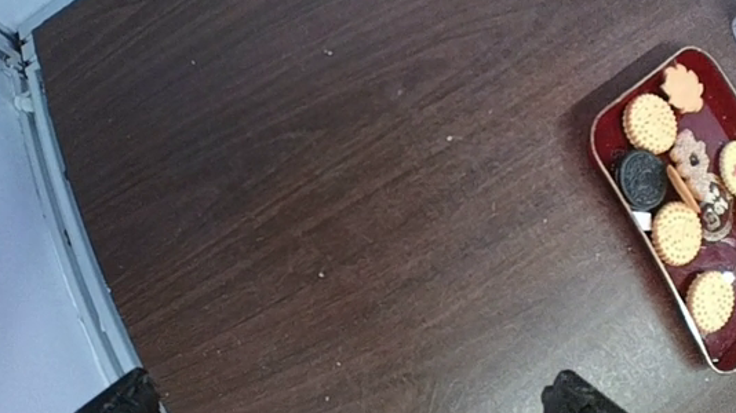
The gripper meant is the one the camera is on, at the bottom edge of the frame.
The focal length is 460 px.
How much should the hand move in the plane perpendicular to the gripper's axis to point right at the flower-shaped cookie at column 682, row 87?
Right 27.2 cm and up 1.7 cm.
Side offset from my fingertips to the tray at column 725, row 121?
Right 32.7 cm.
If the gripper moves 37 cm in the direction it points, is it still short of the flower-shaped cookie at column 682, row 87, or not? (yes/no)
No.
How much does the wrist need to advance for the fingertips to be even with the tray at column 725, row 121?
About 23.8 cm.
